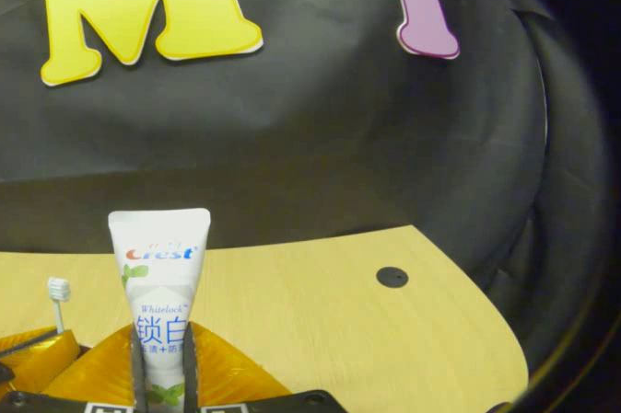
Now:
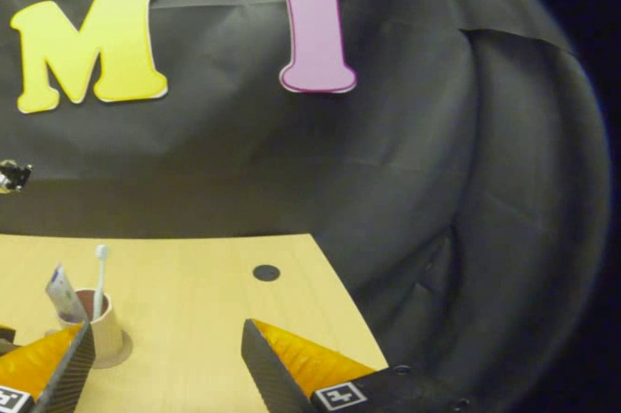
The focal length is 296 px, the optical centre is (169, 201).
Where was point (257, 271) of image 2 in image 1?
[381, 276]
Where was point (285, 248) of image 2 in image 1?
[399, 245]
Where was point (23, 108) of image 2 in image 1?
[49, 78]
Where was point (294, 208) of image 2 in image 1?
[403, 196]
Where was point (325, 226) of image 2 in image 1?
[429, 215]
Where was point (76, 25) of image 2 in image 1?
out of view
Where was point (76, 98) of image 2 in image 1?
[129, 58]
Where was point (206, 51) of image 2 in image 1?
[307, 1]
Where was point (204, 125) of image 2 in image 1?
[313, 91]
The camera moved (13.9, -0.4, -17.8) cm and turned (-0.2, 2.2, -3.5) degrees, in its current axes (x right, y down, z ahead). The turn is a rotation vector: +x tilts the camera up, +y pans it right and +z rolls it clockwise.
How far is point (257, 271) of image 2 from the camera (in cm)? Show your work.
Match in image 1: (381, 276)
Lens distortion: too large to triangulate
Estimated depth ≈ 54.3 cm
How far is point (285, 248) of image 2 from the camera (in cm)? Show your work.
Match in image 1: (399, 245)
Lens distortion: too large to triangulate
Estimated depth ≈ 61.0 cm
